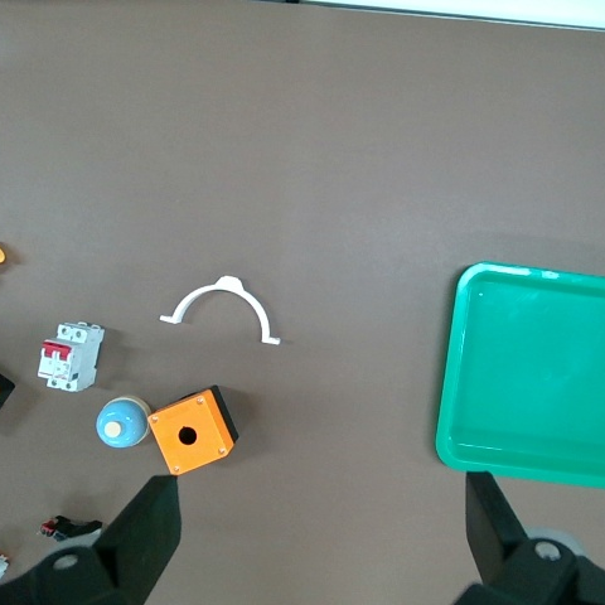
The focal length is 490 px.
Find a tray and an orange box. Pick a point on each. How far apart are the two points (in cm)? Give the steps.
Tray: at (576, 377), depth ≈ 63.2 cm
Orange box: at (193, 429), depth ≈ 57.4 cm
Gap in the image plane ≈ 48.2 cm
Depth gap = 63.2 - 57.4 = 5.8 cm
Distance = √(gap in the image plane² + depth gap²) = √(48.2² + 5.8²) = 48.5 cm
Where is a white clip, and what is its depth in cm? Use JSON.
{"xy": [227, 284], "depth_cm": 61.2}
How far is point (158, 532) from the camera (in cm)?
13.3
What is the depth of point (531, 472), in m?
0.607
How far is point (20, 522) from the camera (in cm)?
63.5
